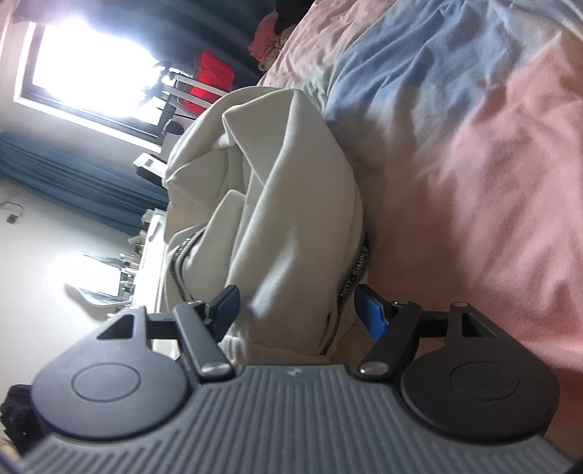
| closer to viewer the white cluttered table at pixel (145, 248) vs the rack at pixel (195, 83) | The rack. |
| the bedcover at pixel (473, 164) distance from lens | 136 millimetres. |
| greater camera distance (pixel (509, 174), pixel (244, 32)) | Pixel (244, 32). |
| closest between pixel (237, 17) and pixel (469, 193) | Pixel (469, 193). |
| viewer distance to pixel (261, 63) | 1239 millimetres. |
